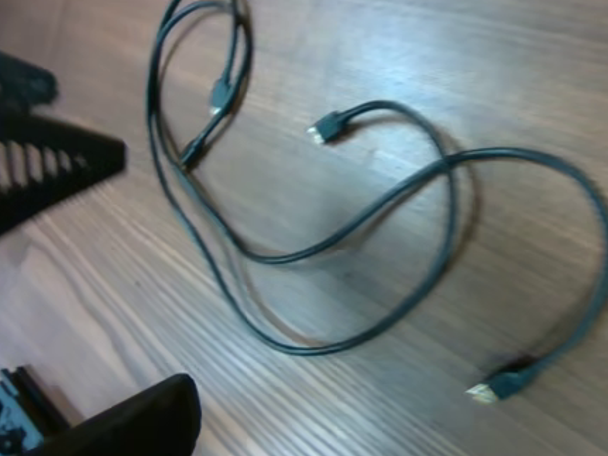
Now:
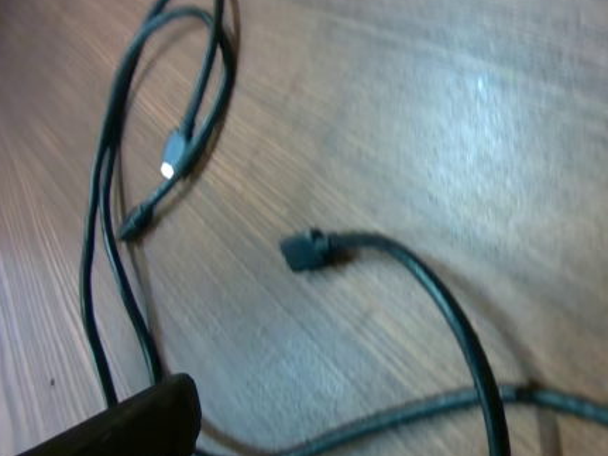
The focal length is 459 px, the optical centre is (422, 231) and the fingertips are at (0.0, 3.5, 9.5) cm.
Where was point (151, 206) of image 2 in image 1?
[203, 139]
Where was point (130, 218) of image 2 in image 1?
[186, 151]
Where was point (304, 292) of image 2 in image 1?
[330, 154]
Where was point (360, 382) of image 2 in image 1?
[373, 188]
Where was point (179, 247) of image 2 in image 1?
[231, 158]
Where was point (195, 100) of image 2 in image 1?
[228, 60]
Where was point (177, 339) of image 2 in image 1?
[244, 214]
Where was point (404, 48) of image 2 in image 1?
[368, 6]
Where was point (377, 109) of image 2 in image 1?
[359, 43]
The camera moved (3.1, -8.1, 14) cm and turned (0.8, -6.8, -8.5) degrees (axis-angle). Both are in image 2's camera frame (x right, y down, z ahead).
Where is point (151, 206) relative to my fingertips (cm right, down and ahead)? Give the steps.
Match in image 1: (203, 139)
Lens distortion: small
Without the rotation = (203, 139) rotated by (-0.8, 6.8, 8.5) degrees = (281, 124)
Parallax in x = 281 - 151 = 130 px
Pixels from centre = 281 - 422 = -141 px
Depth = (focal length * move right - pixels from centre * move ahead) / parallax = (459 * 3.1 - (-141) * 14) / 130 = (1422.9 - (-1974)) / 130 = 3396.9 / 130 = 26.1 cm
Right of the camera ≈ -15.6 cm
Down from the camera ≈ -1.4 cm
Offset = (right, down, depth) - fingertips = (-15.6, -1.4, 26.1) - (0.0, 3.5, 9.5) = (-15.6, -4.9, 16.6) cm
Between the fingers? no
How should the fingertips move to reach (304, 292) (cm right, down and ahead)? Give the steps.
Match in image 1: (330, 154)
Lens distortion: small
Without the rotation = (330, 154) rotated by (-0.8, 6.8, 8.5) degrees = (397, 153)
Parallax in y = 153 - 292 = -139 px
Pixels from centre = 153 - 231 = -78 px
Depth = (focal length * move down - pixels from centre * move ahead) / parallax = (459 * (-8.1) - (-78) * 14) / (-139) = (-3717.9 - (-1092)) / (-139) = -2625.9 / (-139) = 18.9 cm
Right of the camera = (x - centre x) * depth / focal length = (304 - 422) * 18.9 / 459 = -4.9 cm
Down from the camera = (y - centre y) * depth / focal length = (292 - 231) * 18.9 / 459 = 2.5 cm
Offset = (right, down, depth) - fingertips = (-4.9, 2.5, 18.9) - (0.0, 3.5, 9.5) = (-4.9, -1.0, 9.4) cm
Between the fingers? no
